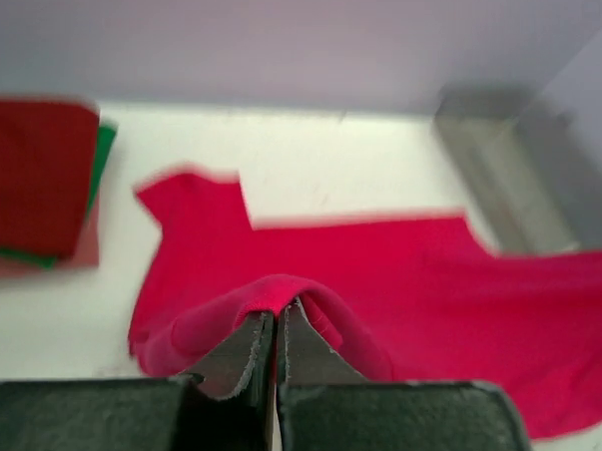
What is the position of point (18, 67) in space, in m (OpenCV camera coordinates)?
(-0.454, -0.254, 0.622)

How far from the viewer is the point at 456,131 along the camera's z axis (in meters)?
0.809

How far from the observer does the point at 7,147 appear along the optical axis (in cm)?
44.9

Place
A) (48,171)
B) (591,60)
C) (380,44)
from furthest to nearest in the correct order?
(591,60) → (380,44) → (48,171)

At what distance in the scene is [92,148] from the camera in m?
0.505

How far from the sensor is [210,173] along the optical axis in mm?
636

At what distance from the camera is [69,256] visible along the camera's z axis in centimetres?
48.4

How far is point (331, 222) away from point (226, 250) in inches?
7.16

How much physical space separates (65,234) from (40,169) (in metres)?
0.084

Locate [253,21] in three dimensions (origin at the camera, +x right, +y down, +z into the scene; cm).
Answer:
(-7.8, -33.1, 62.9)

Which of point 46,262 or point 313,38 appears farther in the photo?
point 313,38

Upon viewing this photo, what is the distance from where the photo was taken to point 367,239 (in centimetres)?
64.2

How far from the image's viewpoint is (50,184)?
0.451 meters

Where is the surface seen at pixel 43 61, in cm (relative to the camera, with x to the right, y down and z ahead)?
(-41.2, -26.3, 62.0)

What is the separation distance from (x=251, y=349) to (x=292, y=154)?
632 millimetres

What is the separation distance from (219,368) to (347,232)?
572 mm

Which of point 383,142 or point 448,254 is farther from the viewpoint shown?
point 383,142

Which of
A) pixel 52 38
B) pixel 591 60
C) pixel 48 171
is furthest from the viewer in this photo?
pixel 591 60

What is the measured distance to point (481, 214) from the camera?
74.5 cm

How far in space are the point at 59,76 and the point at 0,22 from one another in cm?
10.2

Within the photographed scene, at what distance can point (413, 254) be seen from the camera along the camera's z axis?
64.0cm

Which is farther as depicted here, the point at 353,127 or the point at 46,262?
the point at 353,127

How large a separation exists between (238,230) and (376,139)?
1.163ft
